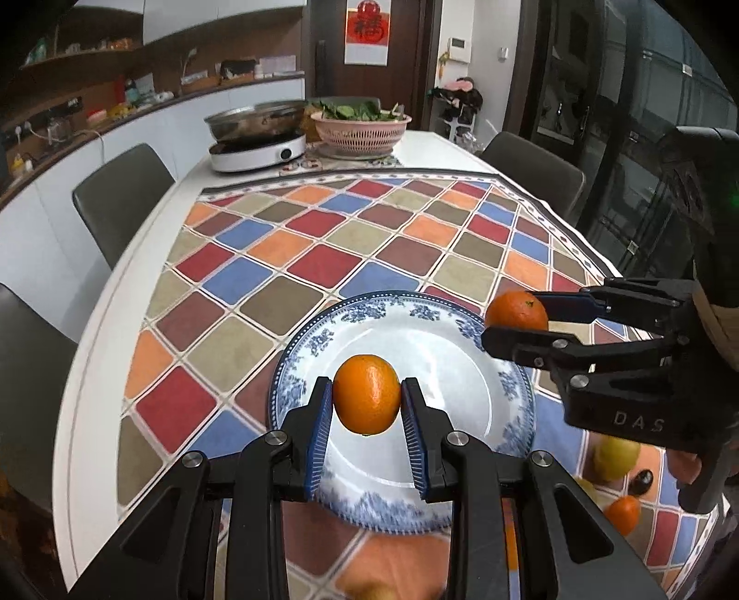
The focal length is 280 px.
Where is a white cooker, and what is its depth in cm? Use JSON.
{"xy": [259, 154], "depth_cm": 51.4}
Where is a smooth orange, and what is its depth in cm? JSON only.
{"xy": [366, 394], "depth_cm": 10.9}
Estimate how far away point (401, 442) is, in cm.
19.5
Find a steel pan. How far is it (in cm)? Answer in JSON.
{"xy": [254, 120], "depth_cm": 46.8}
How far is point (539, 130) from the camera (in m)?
1.447
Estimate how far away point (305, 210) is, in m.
0.425
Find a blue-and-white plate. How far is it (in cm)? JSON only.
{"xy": [517, 393], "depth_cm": 21.4}
